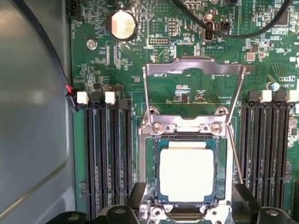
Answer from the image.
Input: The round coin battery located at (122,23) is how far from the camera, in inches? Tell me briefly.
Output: The round coin battery located at (122,23) appears at a camera distance of 7.5 inches.
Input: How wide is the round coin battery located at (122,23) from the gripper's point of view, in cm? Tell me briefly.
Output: The round coin battery located at (122,23) measures 2.2 centimeters across.
